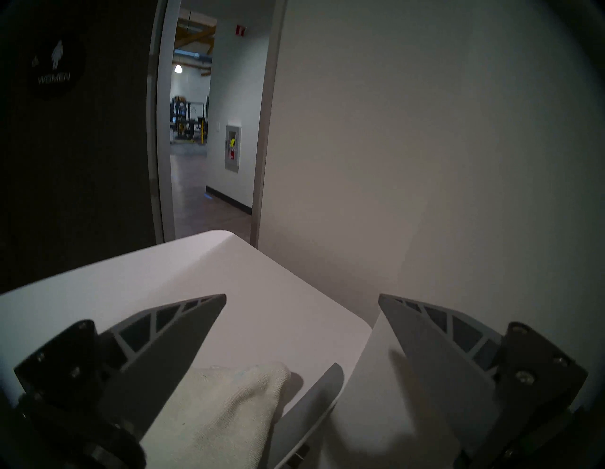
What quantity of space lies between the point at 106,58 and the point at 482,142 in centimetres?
136.0

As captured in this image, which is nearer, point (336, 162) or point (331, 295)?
point (336, 162)

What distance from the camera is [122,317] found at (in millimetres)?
310

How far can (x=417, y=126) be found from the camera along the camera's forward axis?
352 millimetres

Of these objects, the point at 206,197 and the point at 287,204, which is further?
the point at 206,197

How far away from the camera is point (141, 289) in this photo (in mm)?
370

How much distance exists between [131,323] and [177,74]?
16.927 feet

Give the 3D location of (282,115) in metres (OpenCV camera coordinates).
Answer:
(-0.046, -0.283, 0.524)

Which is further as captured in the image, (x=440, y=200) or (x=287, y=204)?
(x=287, y=204)

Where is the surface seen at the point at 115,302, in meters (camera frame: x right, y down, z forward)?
(-0.303, 0.108, 0.330)

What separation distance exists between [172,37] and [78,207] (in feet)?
3.160

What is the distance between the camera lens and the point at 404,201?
1.312 feet

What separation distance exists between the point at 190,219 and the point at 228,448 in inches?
114.04

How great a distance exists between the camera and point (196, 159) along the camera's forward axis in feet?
13.743

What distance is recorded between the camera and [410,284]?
16.0 centimetres

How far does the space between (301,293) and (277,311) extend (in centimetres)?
6.9

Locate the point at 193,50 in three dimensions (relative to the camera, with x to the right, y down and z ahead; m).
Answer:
(-1.960, -3.342, 3.543)

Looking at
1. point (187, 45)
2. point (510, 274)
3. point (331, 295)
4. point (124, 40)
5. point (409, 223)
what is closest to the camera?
point (510, 274)

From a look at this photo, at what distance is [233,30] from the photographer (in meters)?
2.530

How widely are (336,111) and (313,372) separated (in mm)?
455

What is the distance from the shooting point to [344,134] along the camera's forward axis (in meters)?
0.440

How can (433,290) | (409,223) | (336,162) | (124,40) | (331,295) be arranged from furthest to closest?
(124,40) → (331,295) → (336,162) → (409,223) → (433,290)

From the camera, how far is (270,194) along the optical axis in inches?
24.12
